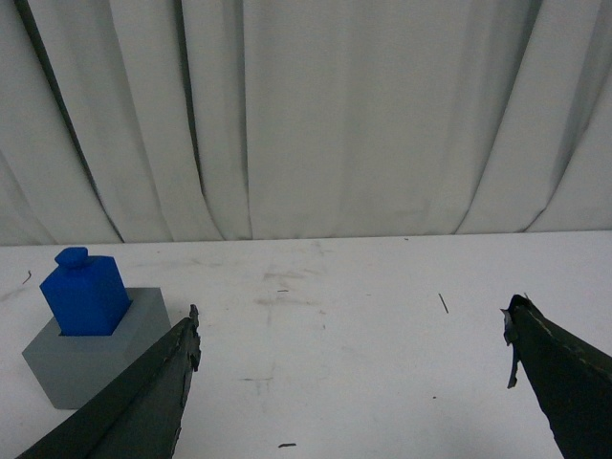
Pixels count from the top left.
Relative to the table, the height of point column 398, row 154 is 15.2 cm.
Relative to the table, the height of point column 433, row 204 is 6.6 cm.
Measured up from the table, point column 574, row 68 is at 26.2 cm.
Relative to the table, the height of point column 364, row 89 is 24.0 cm.
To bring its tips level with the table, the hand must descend 25.7 cm.
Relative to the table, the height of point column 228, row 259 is 0.0 cm.
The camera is 32.8 cm above the table.
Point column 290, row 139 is 17.7 cm above the table.
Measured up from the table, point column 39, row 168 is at 14.5 cm.
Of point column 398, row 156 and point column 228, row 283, point column 228, row 283 is lower.
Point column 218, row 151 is 16.4 cm above the table.
